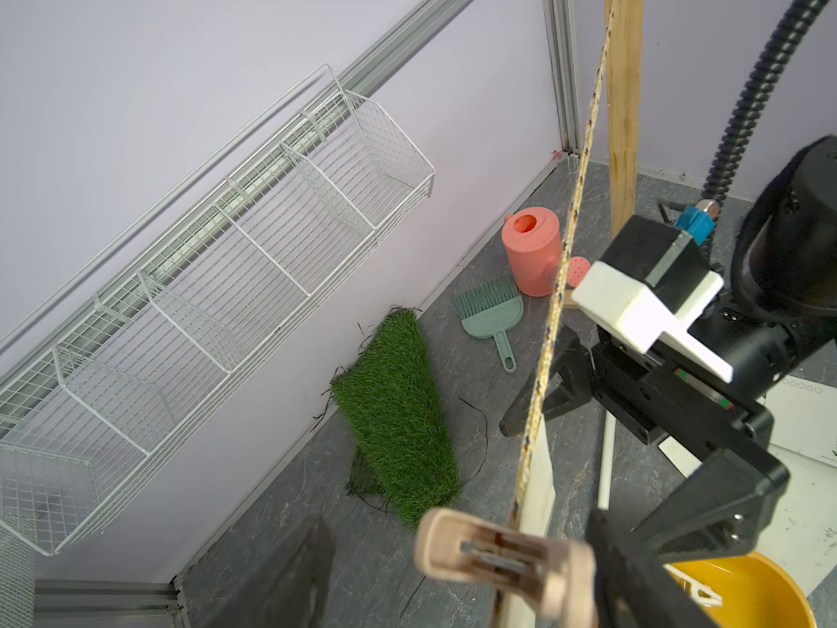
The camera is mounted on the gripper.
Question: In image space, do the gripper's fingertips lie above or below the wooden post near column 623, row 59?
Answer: Below.

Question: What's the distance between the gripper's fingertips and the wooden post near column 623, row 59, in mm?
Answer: 369 mm.

